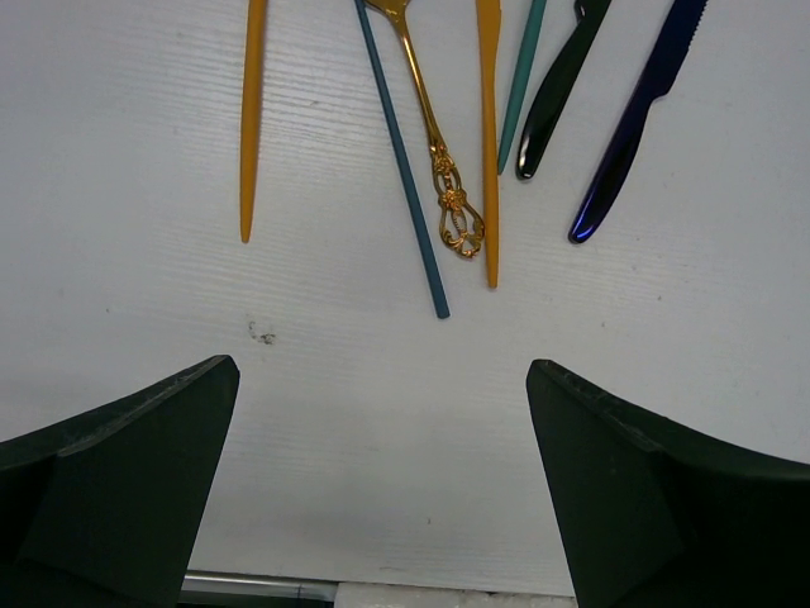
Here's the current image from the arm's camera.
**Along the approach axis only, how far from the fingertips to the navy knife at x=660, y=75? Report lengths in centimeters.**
About 20.5 cm

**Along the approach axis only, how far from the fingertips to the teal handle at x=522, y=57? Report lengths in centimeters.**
About 20.0 cm

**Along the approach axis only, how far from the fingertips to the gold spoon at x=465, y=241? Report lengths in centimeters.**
About 12.7 cm

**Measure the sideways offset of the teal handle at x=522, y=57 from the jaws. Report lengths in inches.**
Right by 2.8 in

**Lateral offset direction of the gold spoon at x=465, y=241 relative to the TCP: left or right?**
Right

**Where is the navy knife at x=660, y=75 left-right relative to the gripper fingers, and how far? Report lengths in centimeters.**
Right by 15.5 cm

